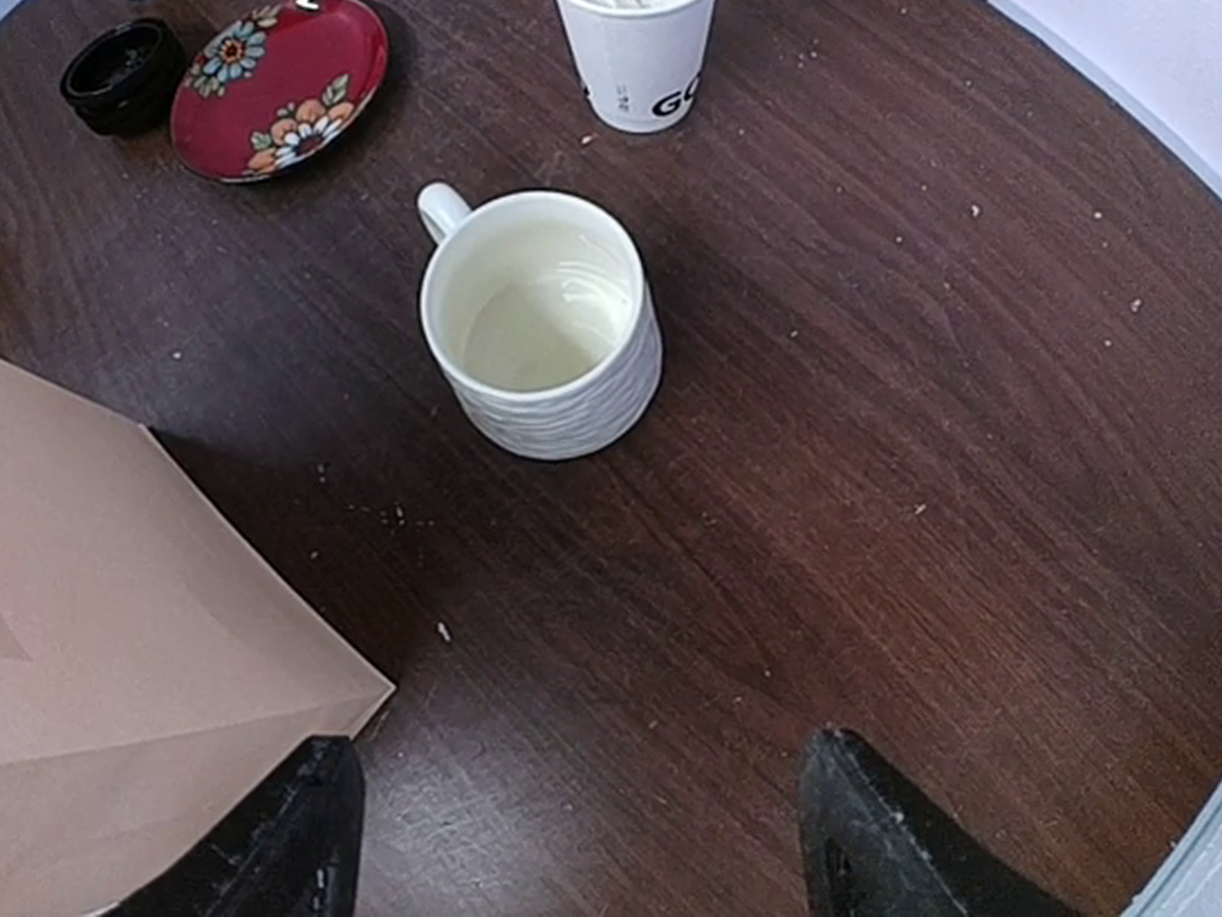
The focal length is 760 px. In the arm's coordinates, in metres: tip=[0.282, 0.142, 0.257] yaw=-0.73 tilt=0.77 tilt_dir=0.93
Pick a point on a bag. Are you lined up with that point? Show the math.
Bag: pixel (79, 669)
Going straight down, the gripper lands at: (629, 686)
Error right in the picture ≈ -0.128 m
Error up in the picture ≈ 0.006 m
Picture right, in the arm's axes = (cos(yaw), sin(yaw)) = (cos(-0.73), sin(-0.73)) = (0.745, -0.667)
Picture up, in the arm's axes = (-sin(yaw), cos(yaw)) = (0.667, 0.745)
Move = error right × picture right + error up × picture up = -0.128 × (0.745, -0.667) + 0.006 × (0.667, 0.745) = (-0.091, 0.090) m
Goal = tip + move = (0.282, 0.142) + (-0.091, 0.090) = (0.191, 0.232) m
Distance to move = √((-0.091)² + 0.090²) = 0.128 m
Lined up (within 0.02 m)? 0.128 ≥ 0.02, so no
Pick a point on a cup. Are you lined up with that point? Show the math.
Cup: pixel (539, 317)
Going straight down, the gripper lands at: (629, 686)
Error right in the picture ≈ -0.035 m
Error up in the picture ≈ 0.171 m
Picture right, in the arm's axes = (cos(yaw), sin(yaw)) = (cos(-0.73), sin(-0.73)) = (0.745, -0.667)
Picture up, in the arm's axes = (-sin(yaw), cos(yaw)) = (0.667, 0.745)
Move = error right × picture right + error up × picture up = -0.035 × (0.745, -0.667) + 0.171 × (0.667, 0.745) = (0.088, 0.151) m
Goal = tip + move = (0.282, 0.142) + (0.088, 0.151) = (0.370, 0.293) m
Distance to move = √(0.088² + 0.151²) = 0.175 m
Lined up (within 0.02 m)? 0.175 ≥ 0.02, so no
